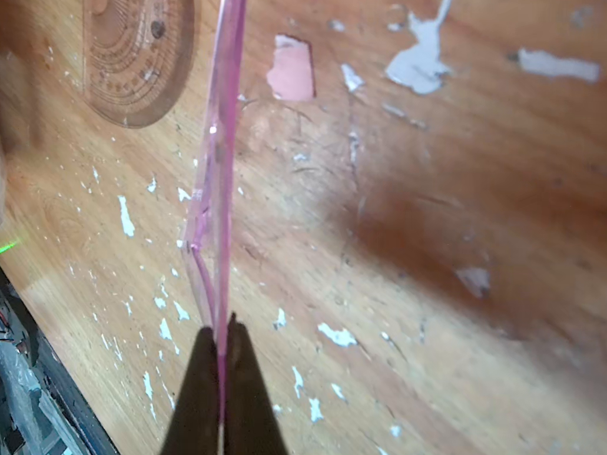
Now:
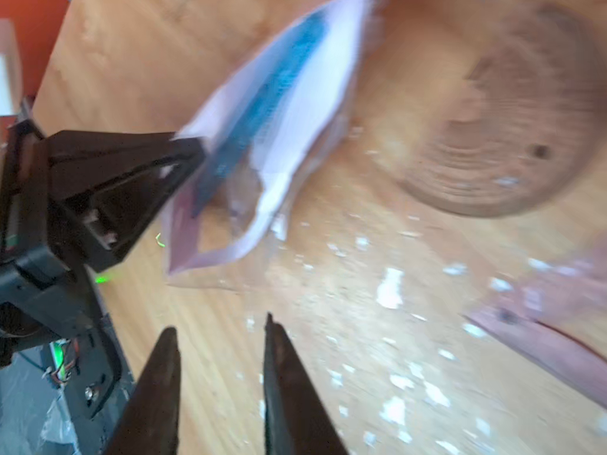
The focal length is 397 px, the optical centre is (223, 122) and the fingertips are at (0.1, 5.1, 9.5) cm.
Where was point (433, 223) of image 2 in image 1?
[126, 141]
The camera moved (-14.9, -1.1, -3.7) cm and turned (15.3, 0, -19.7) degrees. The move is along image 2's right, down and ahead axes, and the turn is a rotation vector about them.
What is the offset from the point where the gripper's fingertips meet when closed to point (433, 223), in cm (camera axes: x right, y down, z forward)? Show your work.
In image 1: (126, 141)
Lens distortion: small
With the camera's turn undone = (126, 141) rotated by (-15.3, 0, 19.7) degrees = (103, 213)
Shift in x = 103 - 433 = -330 px
Pixels from centre = 103 - 223 = -120 px
Depth = (focal length * move right - pixels from centre * move ahead) / shift = (397 * (-14.9) - (-120) * (-3.7)) / (-330) = (-5915.3 - 444) / (-330) = -6359.3 / (-330) = 19.3 cm
Right of the camera: about 10.3 cm
Down from the camera: about 4.6 cm
From the fingertips = (right, down, depth) - fingertips = (10.3, 4.6, 19.3) - (0.1, 5.1, 9.5) = (10.2, -0.5, 9.8) cm
Between the fingers? no
